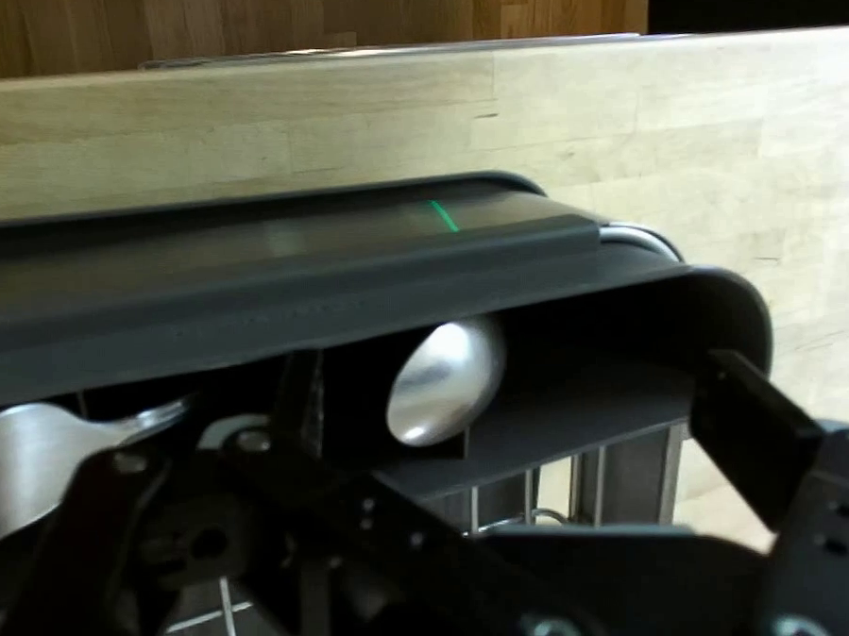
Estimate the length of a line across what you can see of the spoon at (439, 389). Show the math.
True size ≈ 4.1 cm
Opposite edges: (393, 436), (499, 330)
Apparent size = sqrt((499 - 393)^2 + (436 - 330)^2) = 150 px
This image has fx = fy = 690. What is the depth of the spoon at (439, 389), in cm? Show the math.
Depth = focal length * true size / apparent size = 690 * 4.1 / 150 = 18.9 cm
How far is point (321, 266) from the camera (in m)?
0.189
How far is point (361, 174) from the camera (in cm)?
30.9
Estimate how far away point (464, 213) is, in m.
0.238
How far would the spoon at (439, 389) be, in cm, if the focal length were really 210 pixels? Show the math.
Depth = focal length * true size / apparent size = 210 * 4.1 / 150 = 5.7 cm
